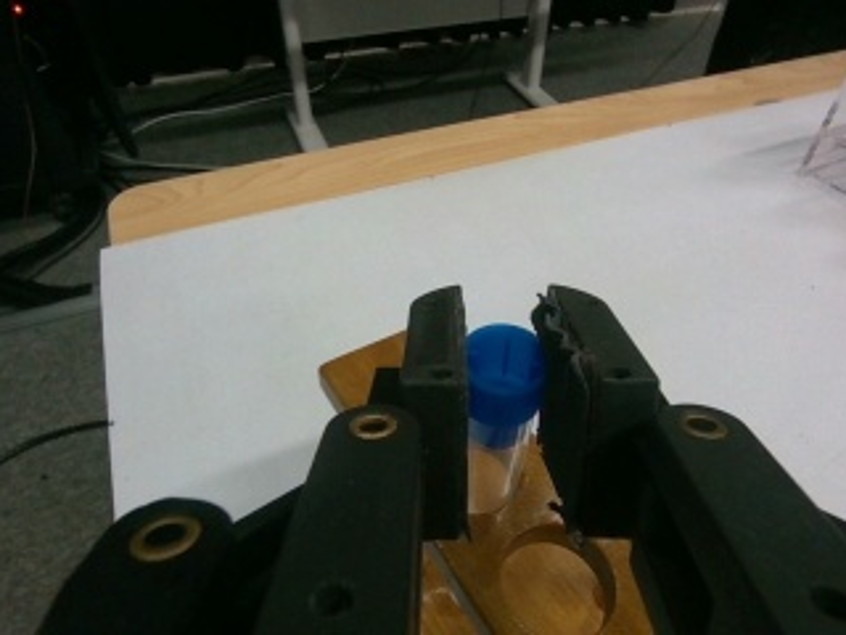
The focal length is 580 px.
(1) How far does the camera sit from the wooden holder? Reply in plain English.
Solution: The wooden holder is at a depth of 114 mm.
